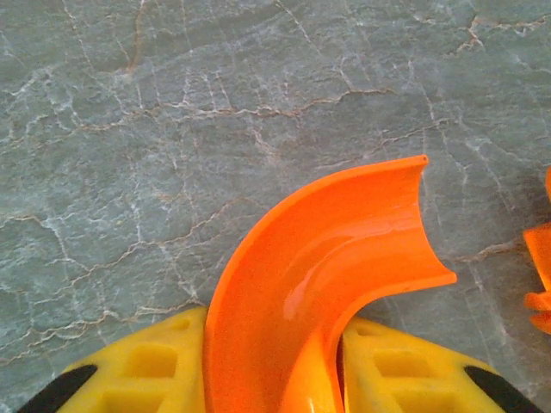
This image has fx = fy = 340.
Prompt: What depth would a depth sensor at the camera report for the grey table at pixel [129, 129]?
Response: About 10.4 centimetres.

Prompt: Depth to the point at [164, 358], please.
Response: About 7.0 centimetres.

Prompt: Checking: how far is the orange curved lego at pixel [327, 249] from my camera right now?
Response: About 8.5 centimetres.

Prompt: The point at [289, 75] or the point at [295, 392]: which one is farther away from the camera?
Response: The point at [289, 75].

